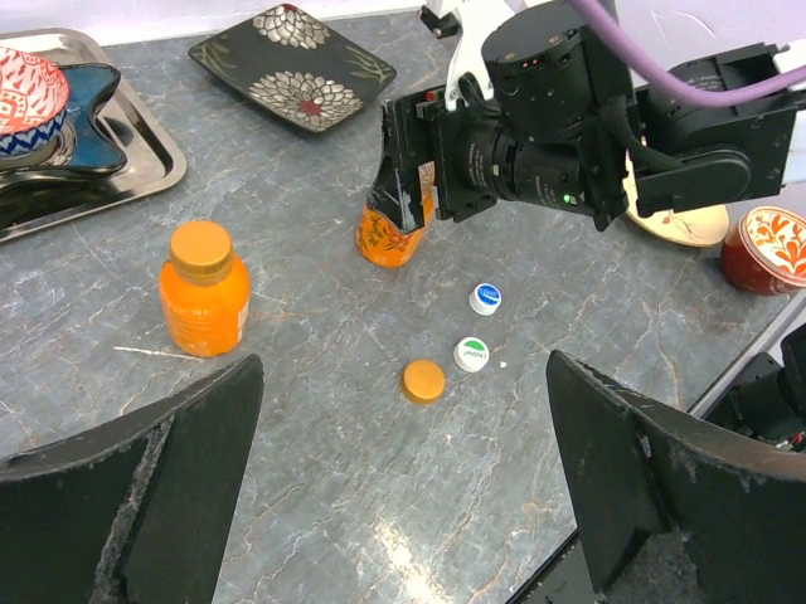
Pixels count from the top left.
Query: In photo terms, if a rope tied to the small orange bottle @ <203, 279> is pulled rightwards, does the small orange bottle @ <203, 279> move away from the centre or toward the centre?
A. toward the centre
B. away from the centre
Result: A.
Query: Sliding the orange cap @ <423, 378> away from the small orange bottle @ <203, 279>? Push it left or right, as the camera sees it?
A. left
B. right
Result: B.
